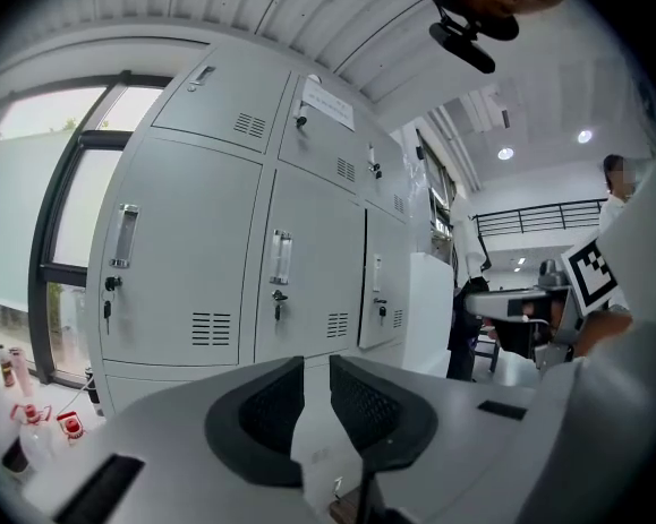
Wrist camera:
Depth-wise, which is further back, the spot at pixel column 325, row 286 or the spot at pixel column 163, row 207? spot at pixel column 325, row 286
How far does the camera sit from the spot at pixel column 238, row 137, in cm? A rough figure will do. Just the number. 31
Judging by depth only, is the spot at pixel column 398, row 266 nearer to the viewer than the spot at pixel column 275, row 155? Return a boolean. false
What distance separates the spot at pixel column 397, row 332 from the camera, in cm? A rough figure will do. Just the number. 59
